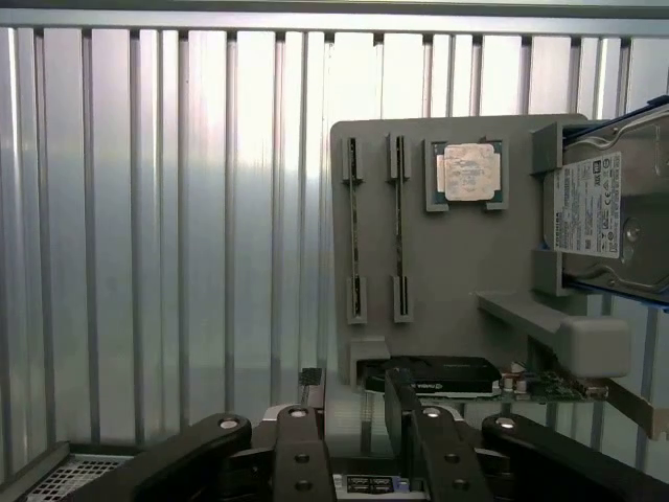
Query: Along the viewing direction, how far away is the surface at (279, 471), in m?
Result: about 0.080 metres
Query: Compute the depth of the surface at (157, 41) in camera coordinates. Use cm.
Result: about 33.6 centimetres
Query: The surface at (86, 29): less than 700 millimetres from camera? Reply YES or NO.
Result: YES
